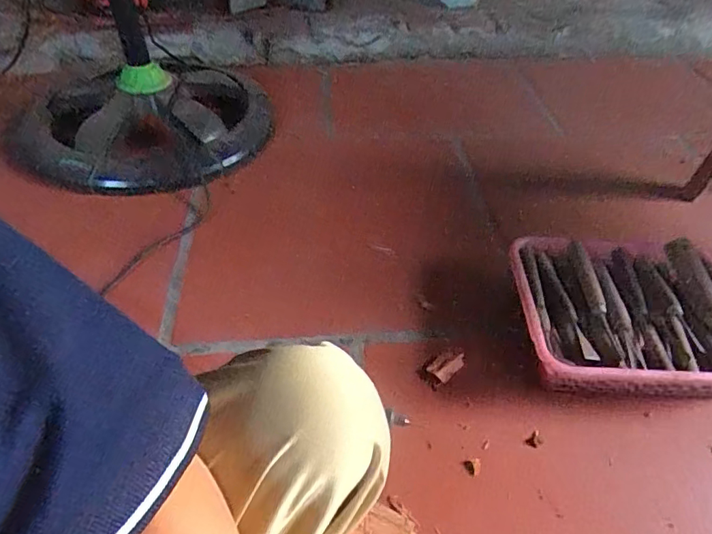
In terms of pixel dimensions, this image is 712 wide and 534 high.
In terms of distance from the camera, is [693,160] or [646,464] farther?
[693,160]

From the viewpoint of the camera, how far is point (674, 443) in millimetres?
583

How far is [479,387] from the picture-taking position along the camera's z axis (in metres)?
0.630

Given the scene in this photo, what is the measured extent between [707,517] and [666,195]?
0.679 m

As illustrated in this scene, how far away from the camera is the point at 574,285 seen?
2.239 feet

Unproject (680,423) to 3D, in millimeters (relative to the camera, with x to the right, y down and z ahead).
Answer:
(405, 196, 599)

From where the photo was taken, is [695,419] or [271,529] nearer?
[271,529]

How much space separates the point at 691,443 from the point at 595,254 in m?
0.291

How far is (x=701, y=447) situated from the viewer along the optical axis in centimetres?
58.3

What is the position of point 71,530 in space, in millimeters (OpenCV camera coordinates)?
(-99, 92, 176)

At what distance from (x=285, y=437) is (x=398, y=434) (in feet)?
1.191

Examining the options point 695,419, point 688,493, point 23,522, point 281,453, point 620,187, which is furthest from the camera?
point 620,187

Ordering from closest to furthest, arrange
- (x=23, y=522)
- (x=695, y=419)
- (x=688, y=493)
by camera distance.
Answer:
(x=23, y=522) → (x=688, y=493) → (x=695, y=419)

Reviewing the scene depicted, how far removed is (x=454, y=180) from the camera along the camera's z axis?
0.889m

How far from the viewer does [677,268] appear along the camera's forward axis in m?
0.710

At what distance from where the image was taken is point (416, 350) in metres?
0.659

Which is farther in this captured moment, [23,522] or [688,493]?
[688,493]

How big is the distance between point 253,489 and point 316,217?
730mm

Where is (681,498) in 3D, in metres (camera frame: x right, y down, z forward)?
(0.365, 0.260, 0.538)

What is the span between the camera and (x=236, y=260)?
1037 mm

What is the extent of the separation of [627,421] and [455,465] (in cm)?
22.7

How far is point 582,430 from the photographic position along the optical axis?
589mm

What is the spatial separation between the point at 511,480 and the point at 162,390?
0.474m
